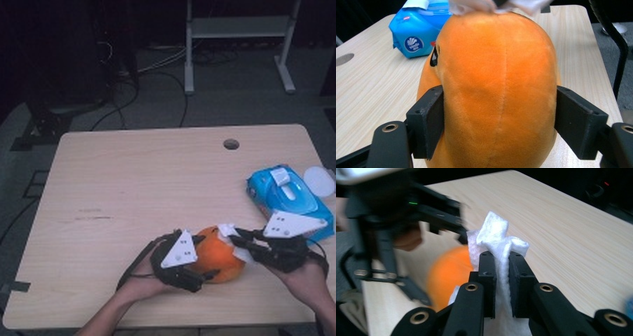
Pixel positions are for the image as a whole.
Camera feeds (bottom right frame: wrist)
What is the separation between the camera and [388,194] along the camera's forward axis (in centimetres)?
12.4

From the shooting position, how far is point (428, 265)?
0.884 ft

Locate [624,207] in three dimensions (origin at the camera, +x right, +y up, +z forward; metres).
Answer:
(1.389, 0.441, 1.503)

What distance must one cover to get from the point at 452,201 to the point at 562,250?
251mm

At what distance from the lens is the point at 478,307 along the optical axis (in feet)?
0.183

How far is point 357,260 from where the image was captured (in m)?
0.130

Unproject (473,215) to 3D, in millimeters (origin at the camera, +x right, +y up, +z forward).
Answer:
(-29, 94, 391)

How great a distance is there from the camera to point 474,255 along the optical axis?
0.118 metres

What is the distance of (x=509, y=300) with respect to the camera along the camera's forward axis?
0.285 feet

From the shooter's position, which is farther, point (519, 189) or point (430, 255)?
point (519, 189)

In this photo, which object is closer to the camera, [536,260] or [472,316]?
[472,316]

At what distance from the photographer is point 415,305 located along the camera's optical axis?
217 millimetres

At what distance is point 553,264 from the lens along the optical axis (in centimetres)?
28.7

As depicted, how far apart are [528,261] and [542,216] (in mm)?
176

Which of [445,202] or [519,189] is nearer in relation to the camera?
[445,202]

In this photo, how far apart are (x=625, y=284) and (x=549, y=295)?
0.987 feet

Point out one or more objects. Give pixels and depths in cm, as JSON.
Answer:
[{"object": "white wipe", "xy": [495, 238], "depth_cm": 11.1}]

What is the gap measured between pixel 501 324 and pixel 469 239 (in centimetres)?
7.0
